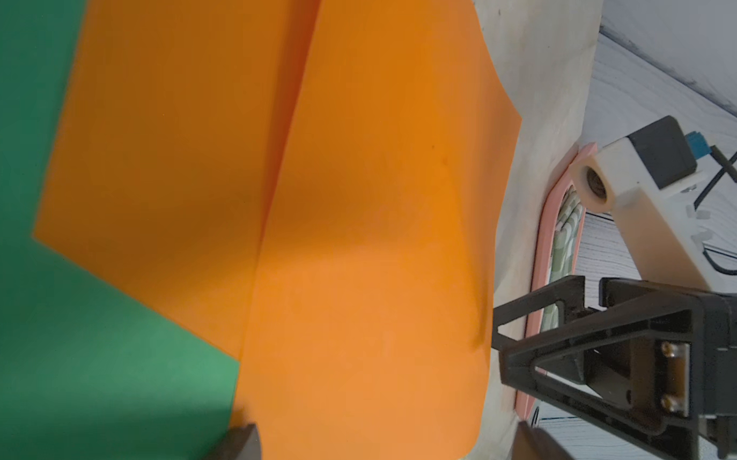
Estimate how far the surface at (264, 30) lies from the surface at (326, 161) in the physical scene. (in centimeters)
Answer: 3.0 centimeters
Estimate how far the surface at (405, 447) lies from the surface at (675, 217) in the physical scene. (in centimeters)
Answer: 16.0 centimeters
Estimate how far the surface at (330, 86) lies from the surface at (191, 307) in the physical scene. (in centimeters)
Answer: 5.4 centimeters
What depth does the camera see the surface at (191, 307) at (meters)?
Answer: 0.070 meters
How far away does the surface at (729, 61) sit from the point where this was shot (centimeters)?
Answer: 38.1 centimeters
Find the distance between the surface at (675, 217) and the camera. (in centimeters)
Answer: 16.3 centimeters
